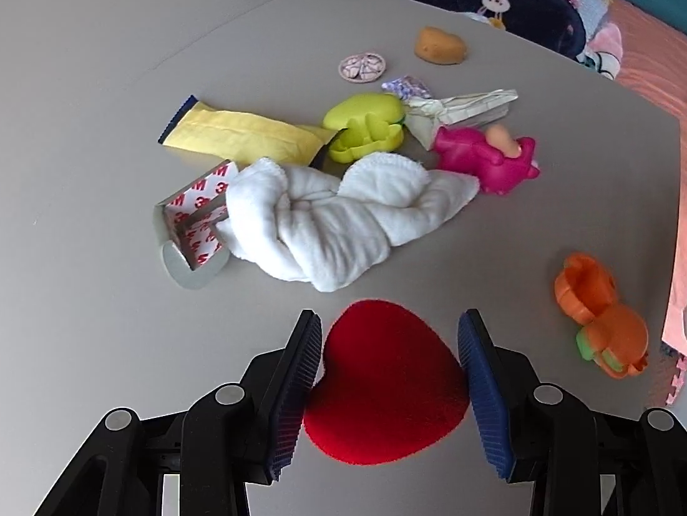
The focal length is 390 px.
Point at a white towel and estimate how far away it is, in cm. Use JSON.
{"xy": [339, 219], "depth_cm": 17.7}
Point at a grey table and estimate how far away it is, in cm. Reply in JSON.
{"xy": [77, 150], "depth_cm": 25.2}
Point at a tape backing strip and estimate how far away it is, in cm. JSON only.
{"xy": [196, 219], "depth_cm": 19.3}
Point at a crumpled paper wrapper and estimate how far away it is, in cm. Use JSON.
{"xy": [465, 107], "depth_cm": 24.0}
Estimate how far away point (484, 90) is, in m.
0.304
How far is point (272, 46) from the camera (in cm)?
33.3
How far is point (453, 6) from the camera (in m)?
0.537
